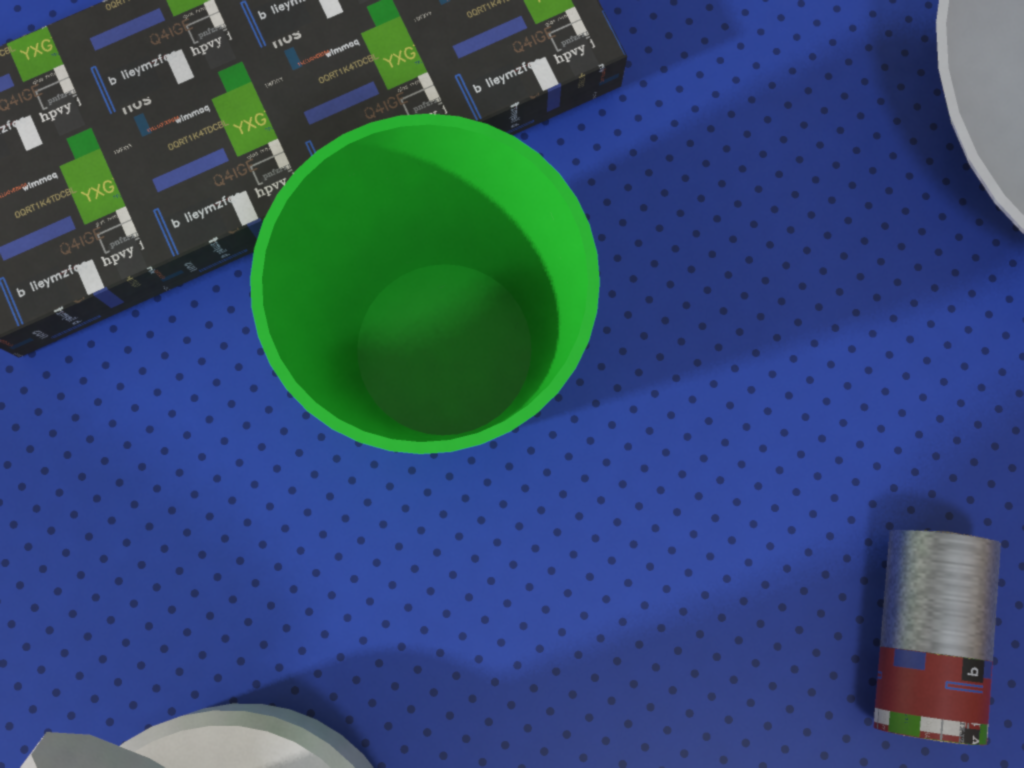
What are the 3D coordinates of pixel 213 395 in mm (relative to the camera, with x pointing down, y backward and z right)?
(4, -433, -99)

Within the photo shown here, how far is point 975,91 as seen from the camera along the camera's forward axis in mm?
430

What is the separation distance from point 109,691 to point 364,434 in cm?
15.1

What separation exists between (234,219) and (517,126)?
9.9 centimetres

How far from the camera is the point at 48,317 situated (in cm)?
41.2

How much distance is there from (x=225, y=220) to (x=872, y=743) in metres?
0.263

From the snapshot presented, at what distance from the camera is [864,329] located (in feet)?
1.430

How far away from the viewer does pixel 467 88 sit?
1.384ft

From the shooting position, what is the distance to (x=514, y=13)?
426mm

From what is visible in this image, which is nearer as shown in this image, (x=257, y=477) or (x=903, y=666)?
(x=903, y=666)

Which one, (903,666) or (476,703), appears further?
(476,703)

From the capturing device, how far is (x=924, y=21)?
454 millimetres

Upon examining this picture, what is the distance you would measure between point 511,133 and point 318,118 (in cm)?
6.6

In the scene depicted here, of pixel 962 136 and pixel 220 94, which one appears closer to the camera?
pixel 962 136

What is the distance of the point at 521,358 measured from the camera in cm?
43.0

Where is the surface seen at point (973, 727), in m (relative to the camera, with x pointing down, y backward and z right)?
(0.101, -0.385, 0.135)

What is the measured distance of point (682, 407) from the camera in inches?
17.00

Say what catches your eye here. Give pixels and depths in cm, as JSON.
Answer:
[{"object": "cup", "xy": [424, 283], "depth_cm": 43.5}]
